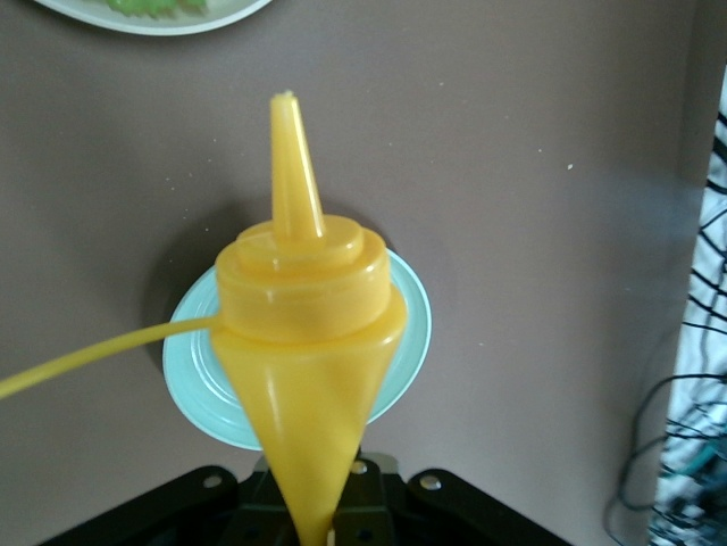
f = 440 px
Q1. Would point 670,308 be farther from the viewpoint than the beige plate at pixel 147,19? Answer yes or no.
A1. yes

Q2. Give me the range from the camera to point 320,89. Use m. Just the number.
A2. 0.271

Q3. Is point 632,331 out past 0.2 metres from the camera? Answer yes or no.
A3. yes

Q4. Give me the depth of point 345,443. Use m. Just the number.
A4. 0.101

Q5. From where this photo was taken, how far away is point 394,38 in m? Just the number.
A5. 0.272

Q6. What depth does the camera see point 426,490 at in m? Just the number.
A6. 0.106

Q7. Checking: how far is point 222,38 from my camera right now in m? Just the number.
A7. 0.243

